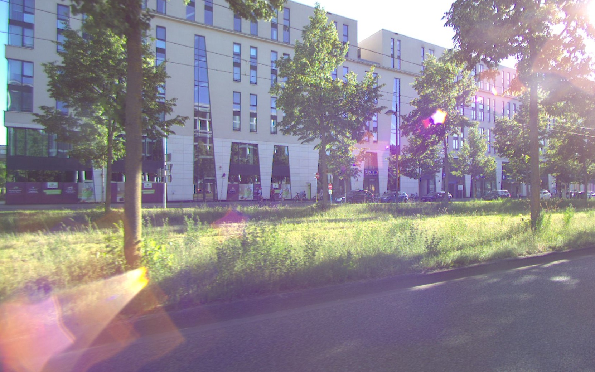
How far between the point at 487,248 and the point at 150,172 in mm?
37548

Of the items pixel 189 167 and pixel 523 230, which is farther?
pixel 189 167

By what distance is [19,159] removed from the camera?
33.7 m

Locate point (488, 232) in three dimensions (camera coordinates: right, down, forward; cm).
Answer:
(467, 110, 839)

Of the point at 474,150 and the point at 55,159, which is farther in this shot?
the point at 474,150

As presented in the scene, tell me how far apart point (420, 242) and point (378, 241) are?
0.95 meters

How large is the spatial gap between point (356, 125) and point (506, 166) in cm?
3762

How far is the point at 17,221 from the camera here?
11.9 m

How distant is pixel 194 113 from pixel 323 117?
28040mm

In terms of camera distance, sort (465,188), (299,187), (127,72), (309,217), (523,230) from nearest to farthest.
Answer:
1. (127,72)
2. (523,230)
3. (309,217)
4. (299,187)
5. (465,188)

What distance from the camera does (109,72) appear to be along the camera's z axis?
4.82 m

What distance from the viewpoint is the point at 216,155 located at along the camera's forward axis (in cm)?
4178

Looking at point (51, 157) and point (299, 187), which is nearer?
point (51, 157)

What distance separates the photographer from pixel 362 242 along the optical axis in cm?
705

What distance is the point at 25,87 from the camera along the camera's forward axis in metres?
33.8

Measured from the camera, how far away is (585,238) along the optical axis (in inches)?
325

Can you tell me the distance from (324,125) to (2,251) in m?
14.7

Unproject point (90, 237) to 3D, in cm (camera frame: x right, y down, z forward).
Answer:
(-508, 122, 904)

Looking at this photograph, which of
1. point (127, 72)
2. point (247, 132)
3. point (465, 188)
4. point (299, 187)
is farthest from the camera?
point (465, 188)

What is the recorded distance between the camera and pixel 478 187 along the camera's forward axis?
213ft

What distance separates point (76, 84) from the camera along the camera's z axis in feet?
44.5

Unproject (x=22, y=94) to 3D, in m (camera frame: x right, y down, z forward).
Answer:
(-27.21, -8.72, 36.52)

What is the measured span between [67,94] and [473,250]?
1538 centimetres
